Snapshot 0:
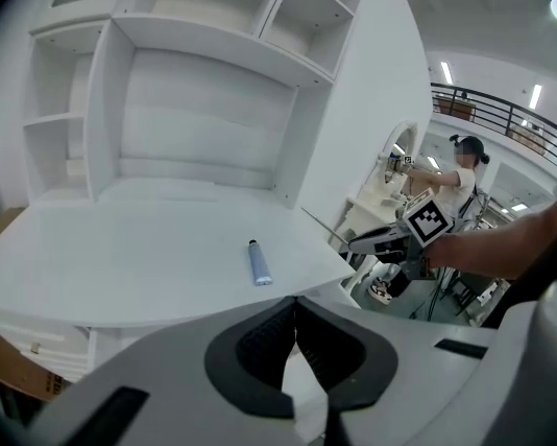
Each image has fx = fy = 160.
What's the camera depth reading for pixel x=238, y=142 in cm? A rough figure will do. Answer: Around 64 cm.
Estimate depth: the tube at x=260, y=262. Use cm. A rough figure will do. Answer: 32 cm or so.
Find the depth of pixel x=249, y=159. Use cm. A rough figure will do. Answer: Roughly 70 cm.
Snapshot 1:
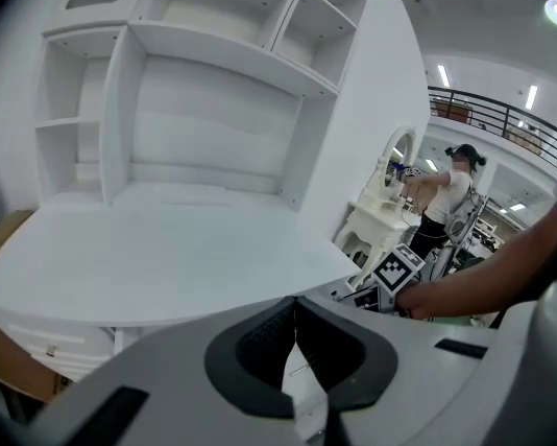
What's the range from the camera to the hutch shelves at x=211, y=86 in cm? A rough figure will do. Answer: Looks like 48 cm.
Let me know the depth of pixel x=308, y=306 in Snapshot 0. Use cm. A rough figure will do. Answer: Around 9 cm.
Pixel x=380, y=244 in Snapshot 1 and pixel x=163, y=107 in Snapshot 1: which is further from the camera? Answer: Pixel x=380, y=244 in Snapshot 1 is further.
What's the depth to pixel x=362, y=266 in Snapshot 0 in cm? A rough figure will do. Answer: The depth is 109 cm.
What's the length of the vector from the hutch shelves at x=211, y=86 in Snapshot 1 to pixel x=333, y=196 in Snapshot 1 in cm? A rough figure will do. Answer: Best guess: 98 cm.
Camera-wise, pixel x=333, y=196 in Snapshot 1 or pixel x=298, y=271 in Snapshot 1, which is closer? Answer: Should be pixel x=298, y=271 in Snapshot 1.
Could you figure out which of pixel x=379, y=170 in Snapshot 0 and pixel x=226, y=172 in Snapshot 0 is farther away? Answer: Pixel x=379, y=170 in Snapshot 0, I'd say.
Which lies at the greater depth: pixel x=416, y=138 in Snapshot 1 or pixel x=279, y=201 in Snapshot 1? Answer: That's pixel x=416, y=138 in Snapshot 1.
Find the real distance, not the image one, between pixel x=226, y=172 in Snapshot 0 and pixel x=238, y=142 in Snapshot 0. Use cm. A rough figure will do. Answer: I'd say 14 cm.
